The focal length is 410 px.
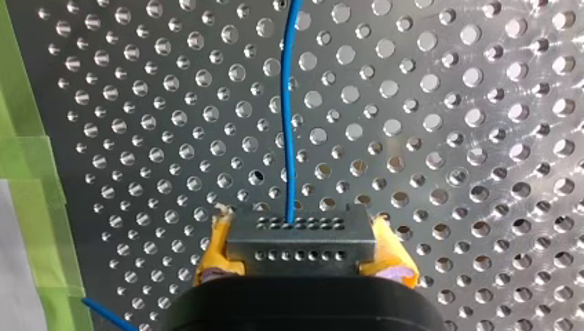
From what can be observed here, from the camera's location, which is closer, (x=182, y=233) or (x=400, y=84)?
(x=400, y=84)

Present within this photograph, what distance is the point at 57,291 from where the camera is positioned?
299 millimetres

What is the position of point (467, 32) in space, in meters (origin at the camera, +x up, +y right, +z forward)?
(0.070, 0.084, 0.201)

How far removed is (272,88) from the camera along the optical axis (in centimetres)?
22.7

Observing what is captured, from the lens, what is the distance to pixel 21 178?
0.28 meters

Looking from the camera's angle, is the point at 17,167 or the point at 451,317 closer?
the point at 451,317

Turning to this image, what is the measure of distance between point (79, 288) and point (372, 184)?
0.22 metres

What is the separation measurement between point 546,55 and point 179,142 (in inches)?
7.76

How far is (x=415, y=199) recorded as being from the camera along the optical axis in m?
0.23

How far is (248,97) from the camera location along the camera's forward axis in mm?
231

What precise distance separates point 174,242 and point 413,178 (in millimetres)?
153

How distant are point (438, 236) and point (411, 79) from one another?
0.289ft

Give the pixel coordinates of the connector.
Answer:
[300, 239]

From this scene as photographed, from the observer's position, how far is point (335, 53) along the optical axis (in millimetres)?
215

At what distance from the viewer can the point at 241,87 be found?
230 mm

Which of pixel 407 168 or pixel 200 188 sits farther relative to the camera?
pixel 200 188

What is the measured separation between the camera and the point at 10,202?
0.938 ft

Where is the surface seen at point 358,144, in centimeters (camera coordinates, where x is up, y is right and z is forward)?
(1.8, 3.5, 22.5)
